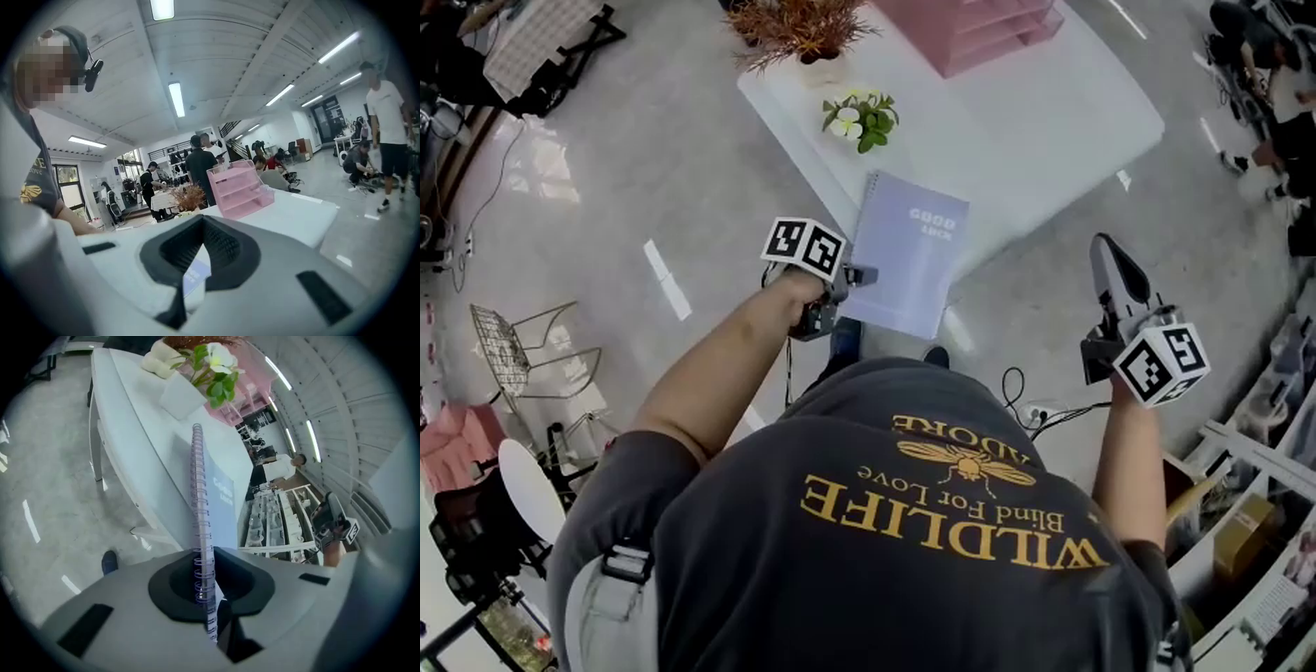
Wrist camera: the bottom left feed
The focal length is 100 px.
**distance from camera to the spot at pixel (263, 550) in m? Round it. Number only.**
1.6

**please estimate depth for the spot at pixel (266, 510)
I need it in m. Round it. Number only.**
2.3

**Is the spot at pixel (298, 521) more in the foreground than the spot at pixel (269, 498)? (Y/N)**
Y.

